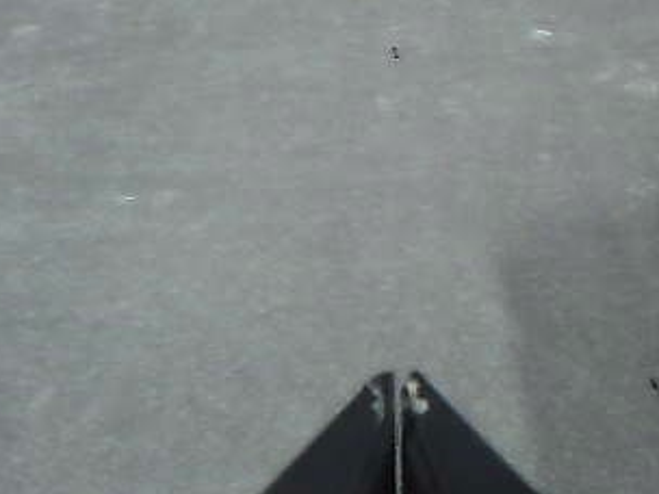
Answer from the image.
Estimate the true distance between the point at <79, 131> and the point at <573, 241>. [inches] 9.4 inches
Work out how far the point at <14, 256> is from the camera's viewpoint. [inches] 15.1 inches
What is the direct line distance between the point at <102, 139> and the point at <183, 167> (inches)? 2.0 inches
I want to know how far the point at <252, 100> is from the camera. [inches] 18.7 inches
